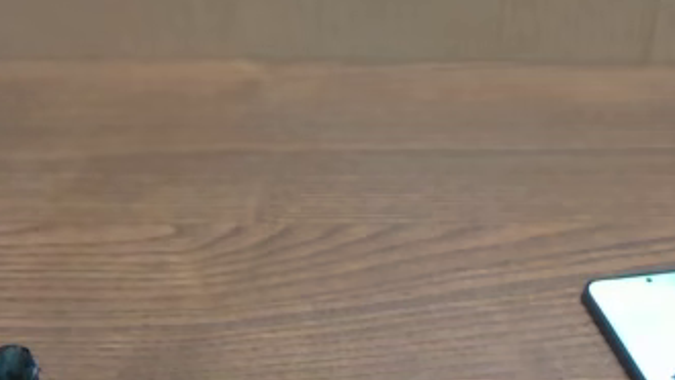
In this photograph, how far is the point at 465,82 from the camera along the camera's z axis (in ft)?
1.91

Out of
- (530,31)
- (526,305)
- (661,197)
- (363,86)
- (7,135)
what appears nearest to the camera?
(526,305)

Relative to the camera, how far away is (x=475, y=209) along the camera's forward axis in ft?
1.39

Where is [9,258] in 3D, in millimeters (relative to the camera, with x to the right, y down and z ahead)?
(-185, 38, 385)

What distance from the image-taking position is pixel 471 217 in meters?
0.41

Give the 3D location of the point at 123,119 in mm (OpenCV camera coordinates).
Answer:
(-167, -56, 524)

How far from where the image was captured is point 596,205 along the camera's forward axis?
1.396 feet

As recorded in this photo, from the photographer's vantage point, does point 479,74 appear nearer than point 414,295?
No

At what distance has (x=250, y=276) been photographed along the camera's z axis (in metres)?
0.37

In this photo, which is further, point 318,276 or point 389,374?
point 318,276

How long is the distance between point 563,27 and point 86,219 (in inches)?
17.59

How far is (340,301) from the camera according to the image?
1.162ft

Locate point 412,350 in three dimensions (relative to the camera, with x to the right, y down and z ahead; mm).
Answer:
(36, 77, 326)

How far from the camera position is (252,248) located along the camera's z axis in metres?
0.39

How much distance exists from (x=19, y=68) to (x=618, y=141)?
517 mm

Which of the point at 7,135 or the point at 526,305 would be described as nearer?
the point at 526,305

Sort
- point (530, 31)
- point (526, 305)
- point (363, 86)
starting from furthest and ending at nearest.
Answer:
point (530, 31)
point (363, 86)
point (526, 305)

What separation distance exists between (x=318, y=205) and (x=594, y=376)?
0.19 metres

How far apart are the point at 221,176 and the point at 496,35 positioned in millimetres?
307

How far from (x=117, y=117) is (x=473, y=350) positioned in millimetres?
341

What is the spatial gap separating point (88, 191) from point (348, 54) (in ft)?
0.93

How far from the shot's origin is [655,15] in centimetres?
60.1

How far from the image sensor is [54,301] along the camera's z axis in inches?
14.02
